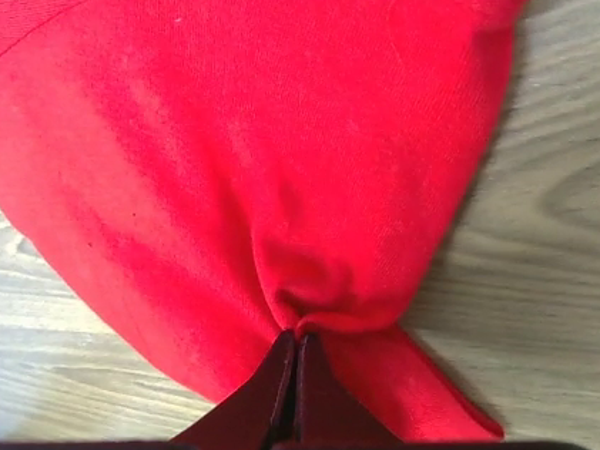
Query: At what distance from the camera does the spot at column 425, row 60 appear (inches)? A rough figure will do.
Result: The camera is 4 in from the spot at column 425, row 60.
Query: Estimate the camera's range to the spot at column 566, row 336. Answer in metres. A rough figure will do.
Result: Estimated at 0.12 m.
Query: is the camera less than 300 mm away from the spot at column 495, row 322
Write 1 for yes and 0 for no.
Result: 1
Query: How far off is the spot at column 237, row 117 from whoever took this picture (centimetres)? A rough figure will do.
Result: Approximately 13 cm.
